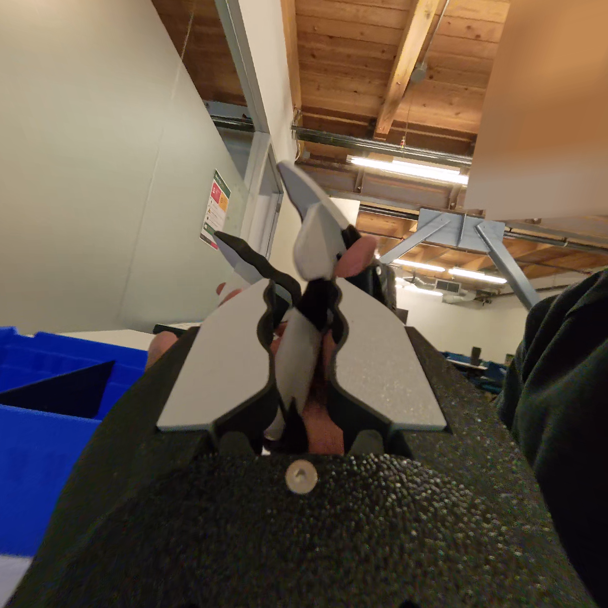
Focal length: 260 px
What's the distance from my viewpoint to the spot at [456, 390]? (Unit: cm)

About 7 cm.

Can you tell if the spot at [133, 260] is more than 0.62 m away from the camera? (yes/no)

Yes.

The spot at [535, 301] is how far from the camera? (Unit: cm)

About 365 cm.

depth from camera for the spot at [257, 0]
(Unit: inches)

About 58 in.

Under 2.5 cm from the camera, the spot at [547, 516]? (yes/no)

No.

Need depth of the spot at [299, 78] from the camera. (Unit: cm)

About 276 cm.

